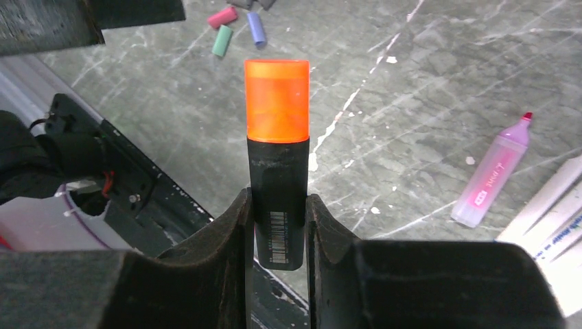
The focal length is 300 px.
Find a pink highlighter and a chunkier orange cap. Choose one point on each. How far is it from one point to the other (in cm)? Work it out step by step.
Pink highlighter: at (508, 149), depth ≈ 23.5 cm
Chunkier orange cap: at (275, 77), depth ≈ 11.4 cm
Difference across the image ≈ 17.8 cm
Depth difference = 23.5 - 11.4 = 12.1 cm
Distance = sqrt(difference across the image^2 + depth difference^2) = sqrt(17.8^2 + 12.1^2) = 21.5 cm
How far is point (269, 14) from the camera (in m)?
0.30
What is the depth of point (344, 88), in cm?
28.5
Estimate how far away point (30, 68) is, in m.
0.43
